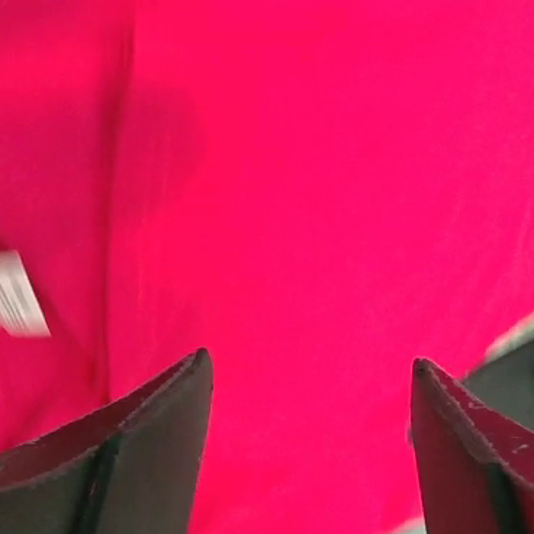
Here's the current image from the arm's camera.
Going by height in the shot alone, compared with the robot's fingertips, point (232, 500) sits lower.
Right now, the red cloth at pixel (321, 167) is 7.2 in from the gripper tips.
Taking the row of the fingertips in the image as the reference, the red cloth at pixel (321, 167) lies above it.
